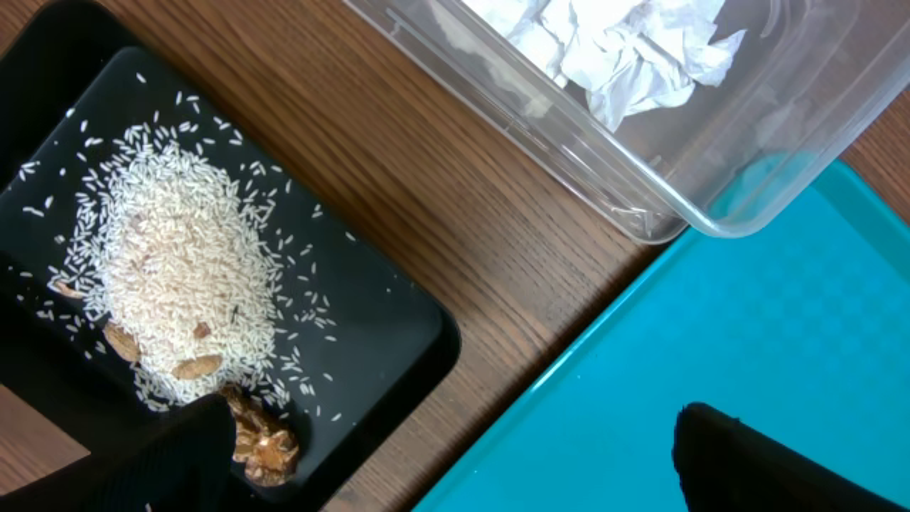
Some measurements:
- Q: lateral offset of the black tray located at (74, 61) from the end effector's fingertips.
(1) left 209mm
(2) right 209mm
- 1
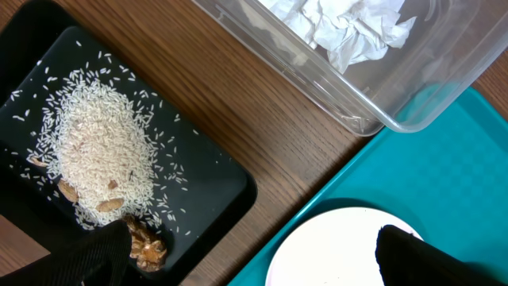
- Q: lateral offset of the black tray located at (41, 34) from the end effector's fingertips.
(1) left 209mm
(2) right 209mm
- 1
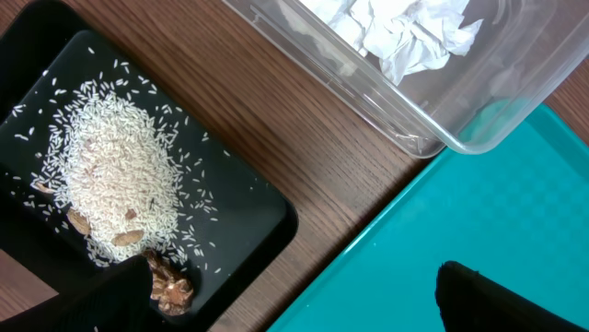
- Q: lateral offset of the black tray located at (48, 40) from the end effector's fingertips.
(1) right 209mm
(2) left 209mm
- 2
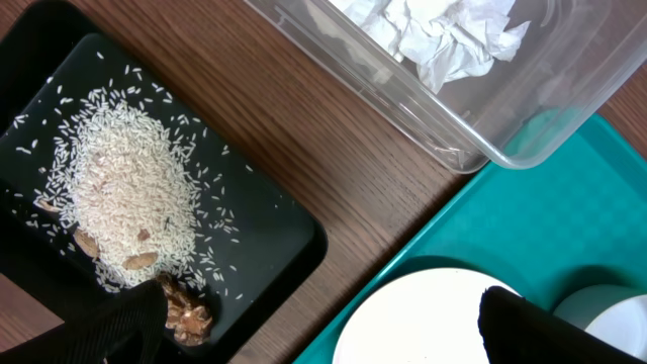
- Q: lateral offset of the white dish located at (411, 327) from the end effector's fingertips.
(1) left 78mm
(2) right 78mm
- 2
